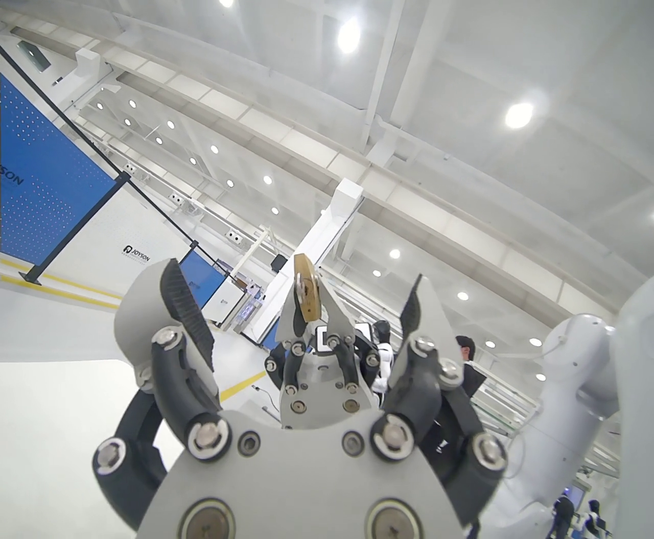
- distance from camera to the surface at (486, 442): 2.8 inches
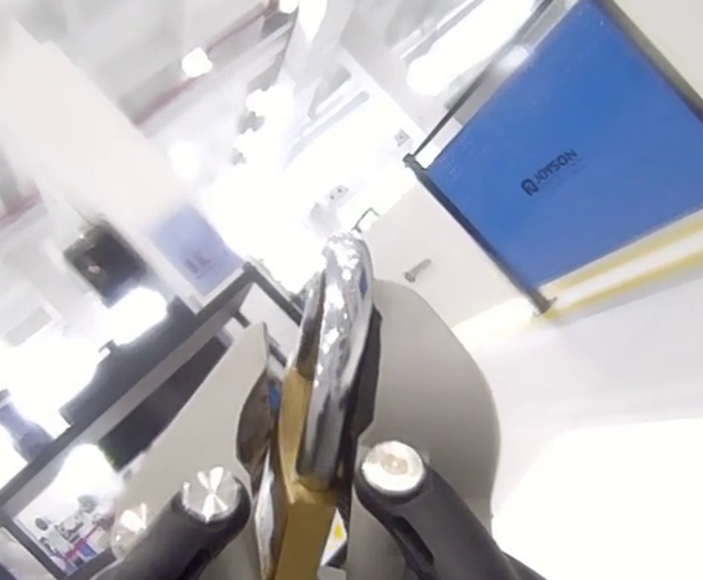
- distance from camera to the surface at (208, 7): 202.0 inches
